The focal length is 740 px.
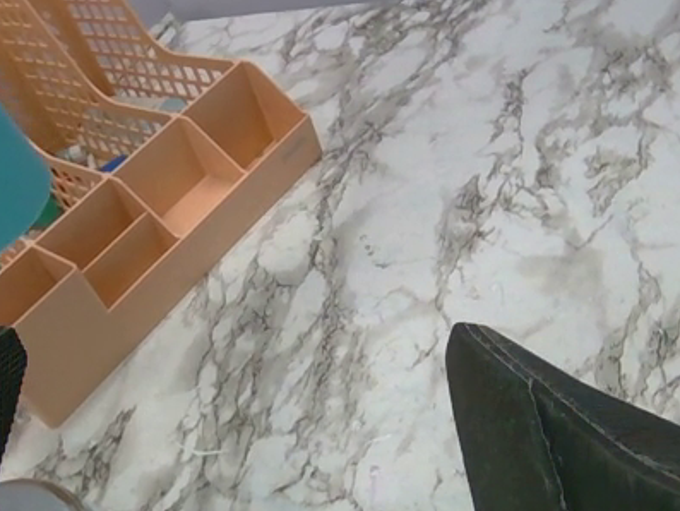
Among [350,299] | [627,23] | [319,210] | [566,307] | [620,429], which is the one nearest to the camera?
[620,429]

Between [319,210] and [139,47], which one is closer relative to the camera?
[319,210]

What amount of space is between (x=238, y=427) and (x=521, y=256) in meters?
0.218

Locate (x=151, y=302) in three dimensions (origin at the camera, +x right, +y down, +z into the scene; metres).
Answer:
(-0.143, 0.036, 0.549)

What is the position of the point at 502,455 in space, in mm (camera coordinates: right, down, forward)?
(25, 32, 121)

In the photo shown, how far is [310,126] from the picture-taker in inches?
25.08

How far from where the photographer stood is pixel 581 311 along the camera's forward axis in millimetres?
464

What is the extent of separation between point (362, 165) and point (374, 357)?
0.206m

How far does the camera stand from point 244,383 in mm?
494

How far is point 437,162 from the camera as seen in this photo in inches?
23.85

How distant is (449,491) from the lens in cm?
40.2

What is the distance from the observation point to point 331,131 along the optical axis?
2.240ft

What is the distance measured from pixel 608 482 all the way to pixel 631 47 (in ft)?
2.073

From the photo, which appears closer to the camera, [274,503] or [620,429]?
[620,429]

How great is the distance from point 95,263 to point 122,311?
0.135ft

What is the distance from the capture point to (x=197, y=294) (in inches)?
22.52

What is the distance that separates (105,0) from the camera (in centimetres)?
70.1

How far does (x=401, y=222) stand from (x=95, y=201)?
23.5 centimetres

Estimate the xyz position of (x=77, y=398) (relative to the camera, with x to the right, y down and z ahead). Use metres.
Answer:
(-0.189, 0.103, 0.517)

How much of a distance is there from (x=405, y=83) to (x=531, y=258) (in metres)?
0.267

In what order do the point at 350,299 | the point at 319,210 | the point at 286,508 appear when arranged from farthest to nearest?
the point at 319,210 > the point at 350,299 > the point at 286,508

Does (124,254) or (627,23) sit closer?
(124,254)

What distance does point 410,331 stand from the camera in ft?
1.598
